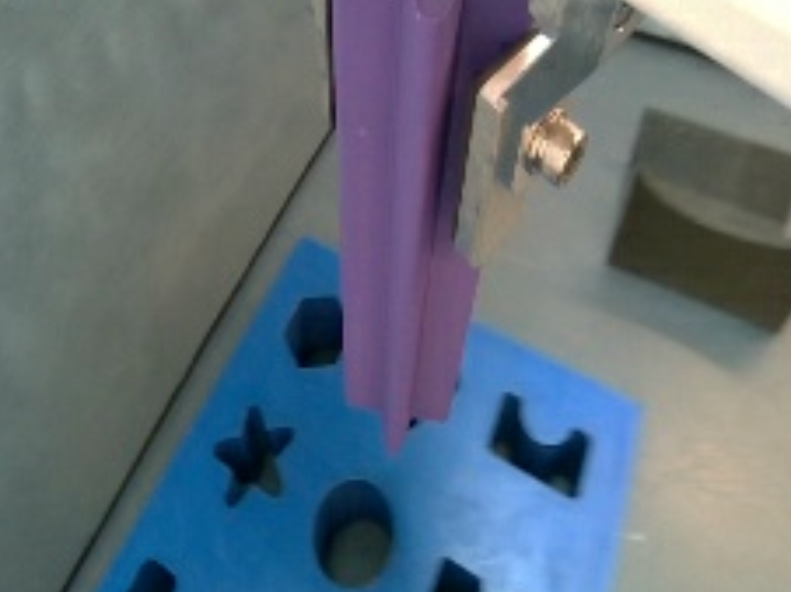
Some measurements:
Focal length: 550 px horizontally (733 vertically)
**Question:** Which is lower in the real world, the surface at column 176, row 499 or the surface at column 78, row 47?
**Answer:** surface at column 176, row 499

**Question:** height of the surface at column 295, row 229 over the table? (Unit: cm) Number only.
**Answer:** 0

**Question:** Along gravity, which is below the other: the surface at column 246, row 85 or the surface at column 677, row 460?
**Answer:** surface at column 677, row 460

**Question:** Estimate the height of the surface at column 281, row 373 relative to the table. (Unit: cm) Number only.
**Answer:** 5

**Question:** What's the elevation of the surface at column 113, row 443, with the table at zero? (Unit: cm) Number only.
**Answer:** 2

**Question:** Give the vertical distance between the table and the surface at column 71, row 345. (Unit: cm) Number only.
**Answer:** 6

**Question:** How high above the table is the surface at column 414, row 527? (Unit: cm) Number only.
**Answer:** 5

